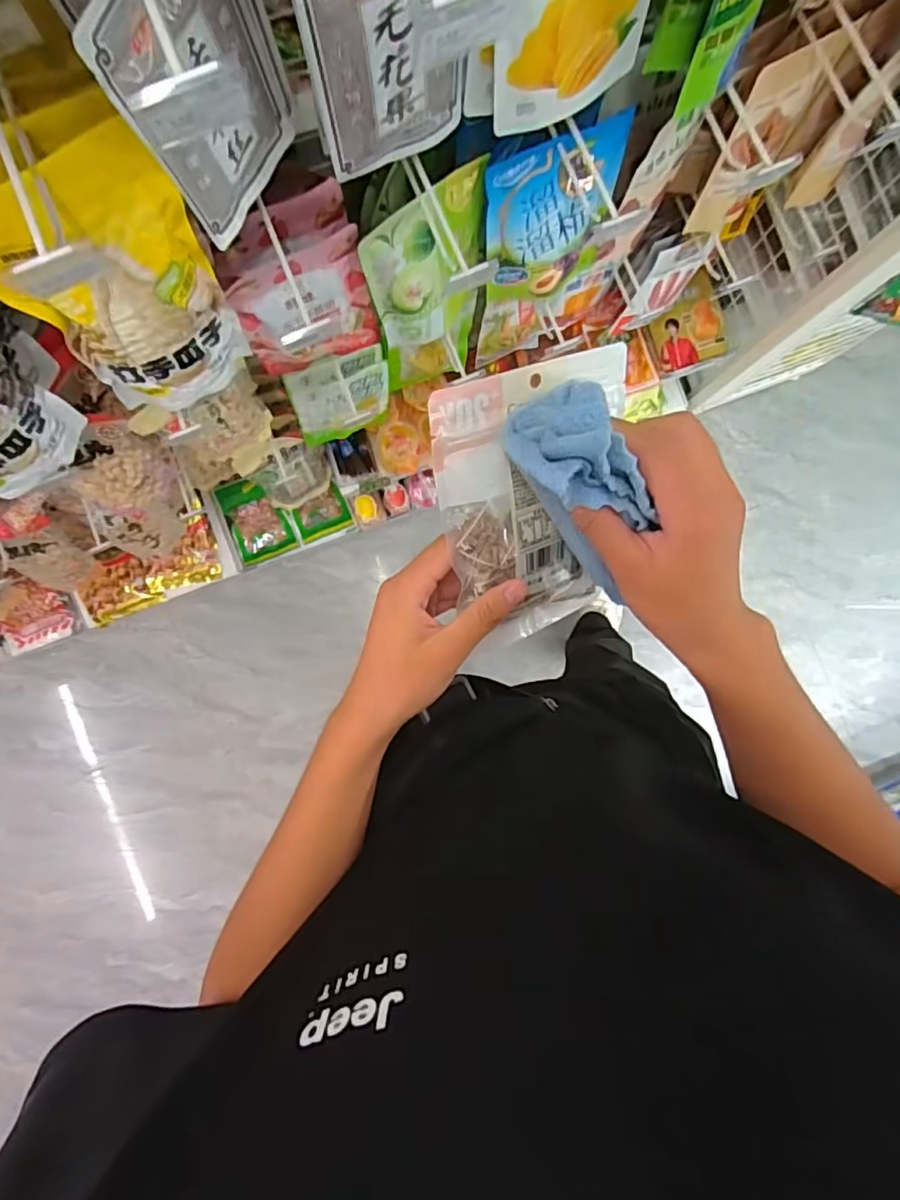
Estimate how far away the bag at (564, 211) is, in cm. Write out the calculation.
Endpoints: (632, 108), (488, 298)
Real size ≈ 30.9 cm
Apparent size = √((632 − 488)² + (298 − 108)²) = 238 px
Focal length ≈ 580 px
Distance from the camera = focal length × real size / apparent size = 580 × 30.9 / 238 = 75.3 cm
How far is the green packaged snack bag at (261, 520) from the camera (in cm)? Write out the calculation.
Endpoints: (240, 480), (271, 559)
Real size ≈ 20.8 cm
Apparent size = √((271 − 240)² + (559 − 480)²) = 85 px
Distance from the camera = focal length × real size / apparent size = 580 × 20.8 / 85 = 141.9 cm
